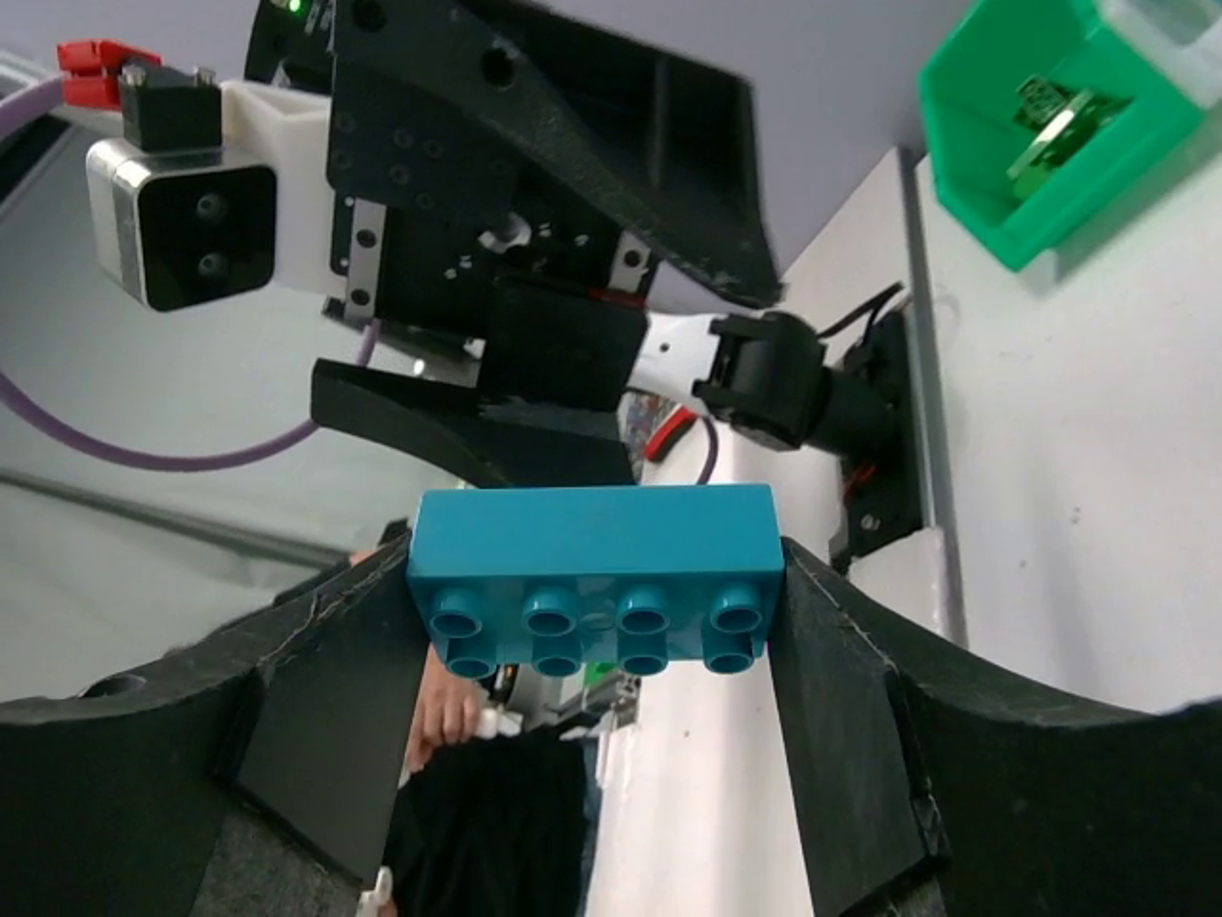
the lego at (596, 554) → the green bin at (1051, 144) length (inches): 18.4
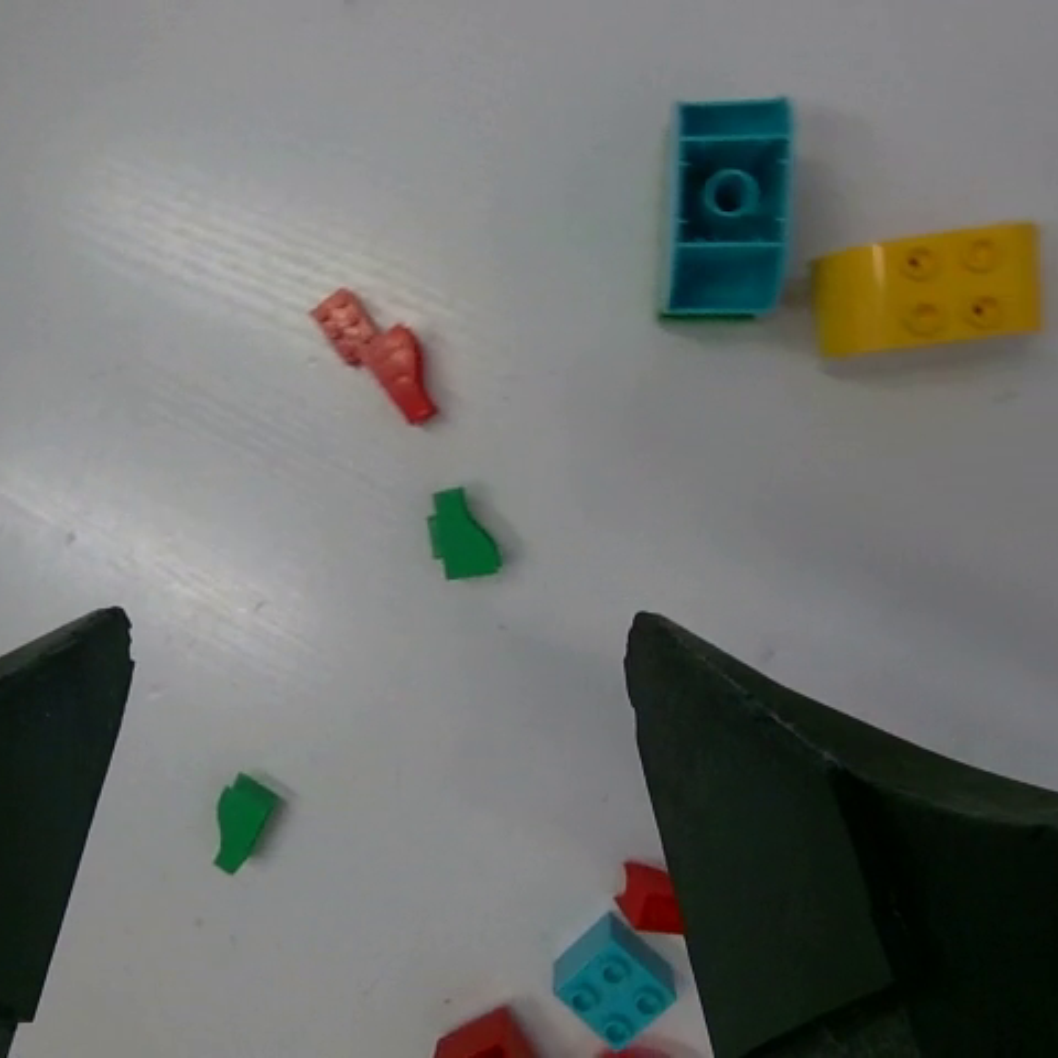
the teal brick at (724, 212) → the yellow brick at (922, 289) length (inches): 2.4
